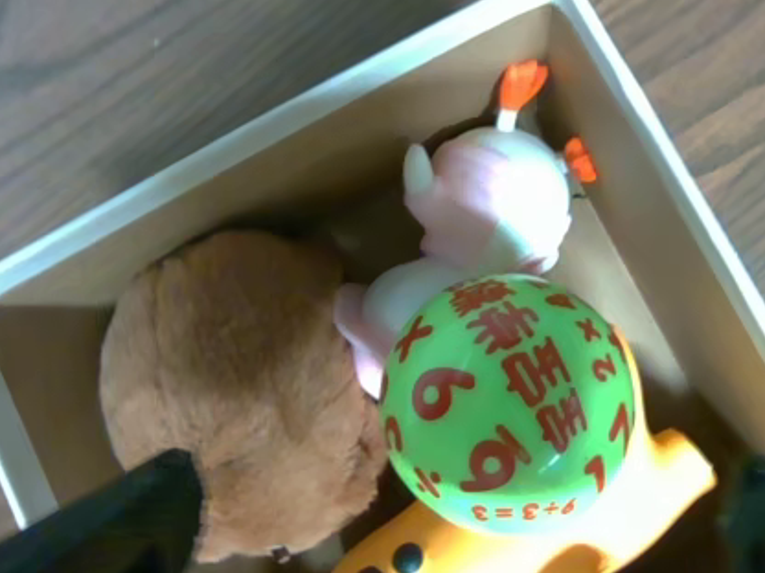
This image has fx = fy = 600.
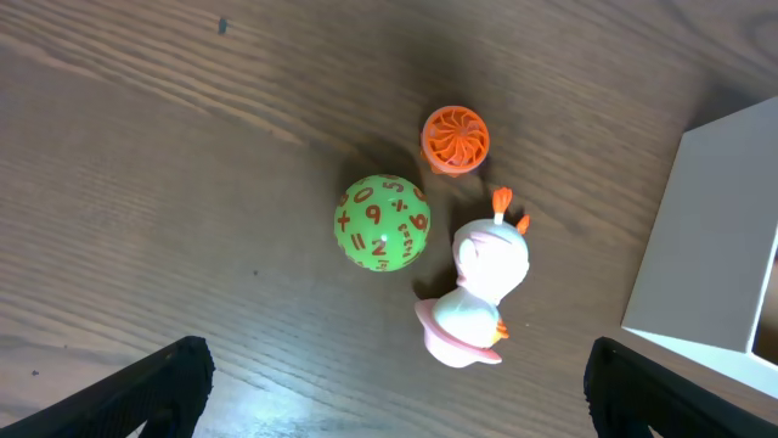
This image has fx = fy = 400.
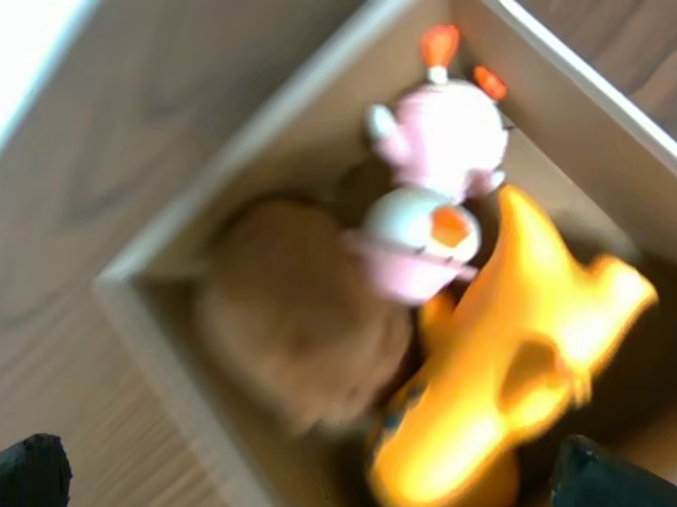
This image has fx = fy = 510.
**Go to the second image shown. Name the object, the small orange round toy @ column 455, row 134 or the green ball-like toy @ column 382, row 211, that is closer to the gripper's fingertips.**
green ball-like toy

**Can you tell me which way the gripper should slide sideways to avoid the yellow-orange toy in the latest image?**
left

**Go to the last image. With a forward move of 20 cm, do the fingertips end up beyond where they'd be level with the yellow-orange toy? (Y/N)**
Y

